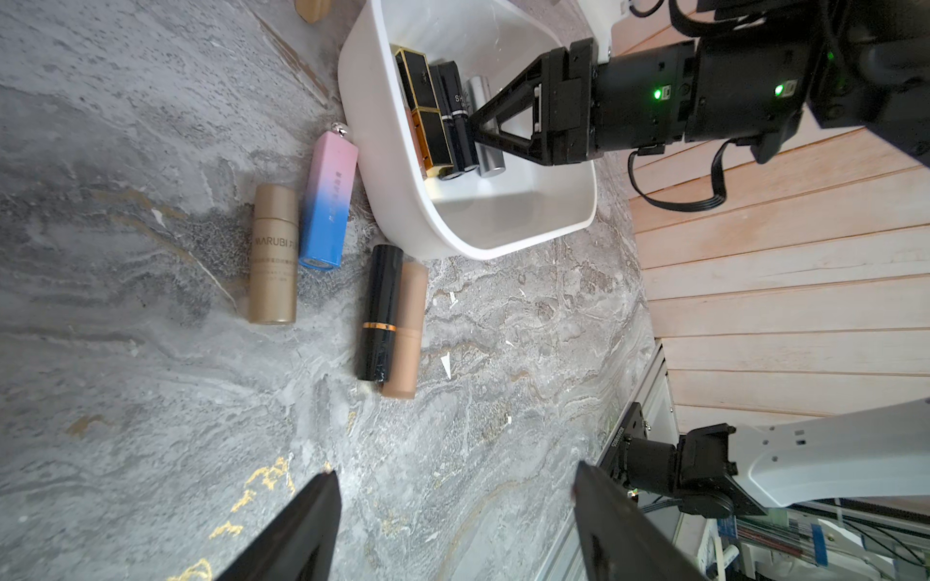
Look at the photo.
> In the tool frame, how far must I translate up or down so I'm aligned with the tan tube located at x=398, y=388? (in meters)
Down by 0.047 m.
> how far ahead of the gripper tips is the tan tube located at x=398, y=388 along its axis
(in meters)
Approximately 0.090 m.
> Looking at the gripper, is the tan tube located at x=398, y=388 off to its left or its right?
Left!
